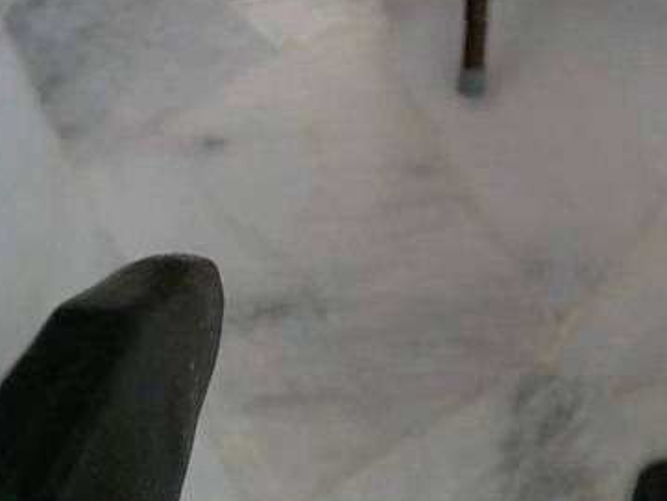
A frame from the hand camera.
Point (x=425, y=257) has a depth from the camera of 66.9 centimeters.
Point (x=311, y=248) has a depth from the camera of 69.6 centimeters.
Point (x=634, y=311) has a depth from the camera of 61.8 centimeters.
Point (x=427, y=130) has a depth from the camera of 68.7 centimeters.
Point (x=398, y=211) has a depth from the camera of 68.1 centimeters.
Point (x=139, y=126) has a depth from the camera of 77.6 centimeters.
